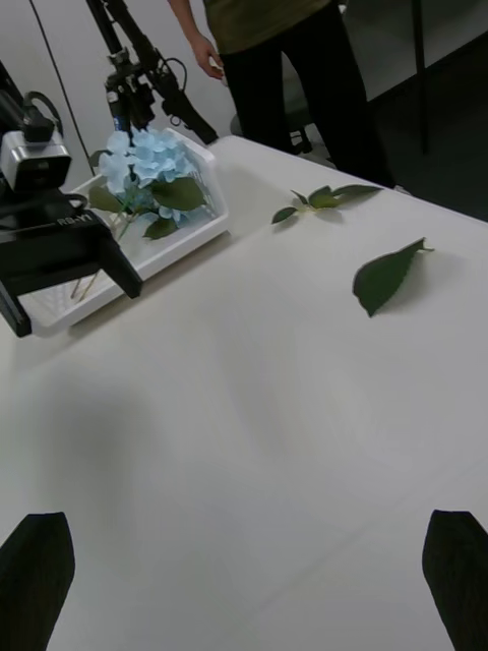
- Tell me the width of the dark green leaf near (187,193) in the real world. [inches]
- 1.9in
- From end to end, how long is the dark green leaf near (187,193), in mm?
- 74mm
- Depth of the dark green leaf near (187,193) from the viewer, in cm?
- 63.9cm
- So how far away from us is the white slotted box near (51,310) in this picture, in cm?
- 64.9cm
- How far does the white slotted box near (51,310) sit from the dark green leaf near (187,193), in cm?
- 29.2cm
